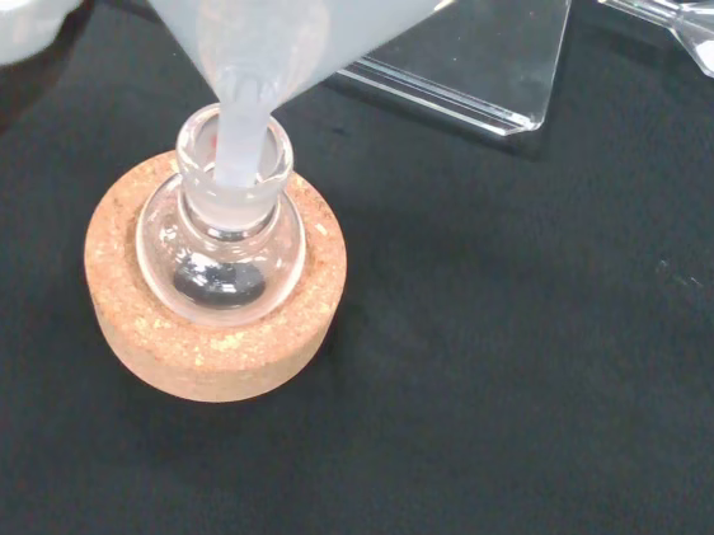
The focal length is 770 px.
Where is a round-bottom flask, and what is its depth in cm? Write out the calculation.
Location: (221, 248)
Edges: (150, 199), (304, 238)
Apparent size = √((304 − 150)² + (238 − 199)²) = 159 px
Real size ≈ 4.6 cm
Depth = focal length × real size ÷ apparent size = 770 × 4.6 ÷ 159 = 22.3 cm
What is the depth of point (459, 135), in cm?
31.2
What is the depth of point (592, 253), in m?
0.301
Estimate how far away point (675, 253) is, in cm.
31.0
